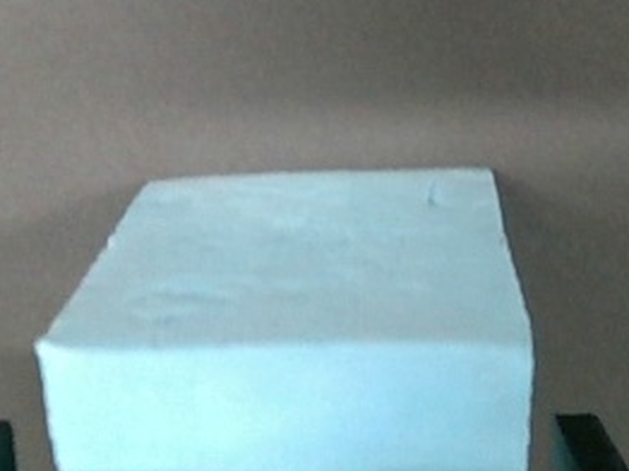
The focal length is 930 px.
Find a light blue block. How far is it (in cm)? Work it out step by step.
Position in the image: (286, 359)
Edge pixels: (51, 432), (526, 432)
Apparent size = 526 − 51 = 475 px
Actual size ≈ 5.7 cm
Distance = focal length × actual size ÷ apparent size = 930 × 5.7 ÷ 475 = 11.2 cm
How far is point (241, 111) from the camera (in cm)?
16.0
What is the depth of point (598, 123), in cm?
15.8
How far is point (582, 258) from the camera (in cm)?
16.6
